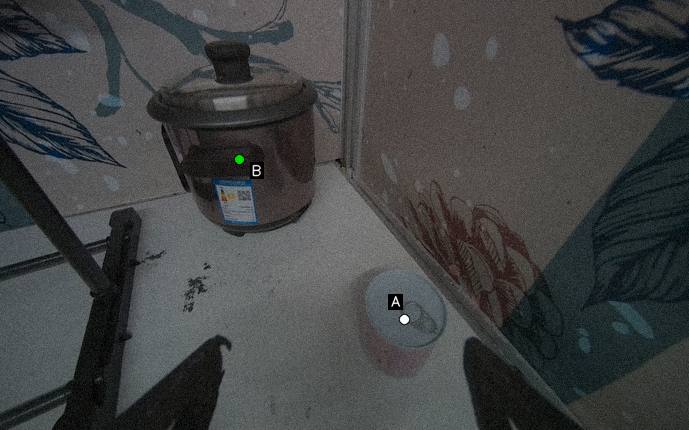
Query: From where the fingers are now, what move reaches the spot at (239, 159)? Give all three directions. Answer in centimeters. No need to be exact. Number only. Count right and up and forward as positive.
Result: -11, 2, 20
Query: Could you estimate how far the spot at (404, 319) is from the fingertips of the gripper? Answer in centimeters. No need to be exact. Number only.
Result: 14
